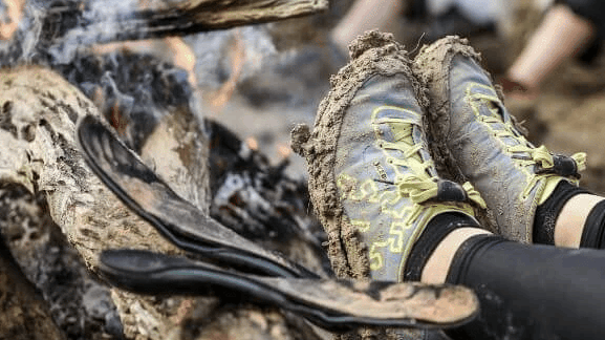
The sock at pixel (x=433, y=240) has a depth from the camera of 908 millimeters.
